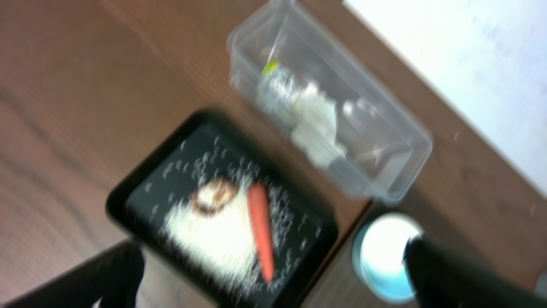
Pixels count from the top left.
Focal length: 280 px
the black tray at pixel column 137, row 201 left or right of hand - Left.
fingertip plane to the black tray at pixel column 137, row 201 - 9 inches.
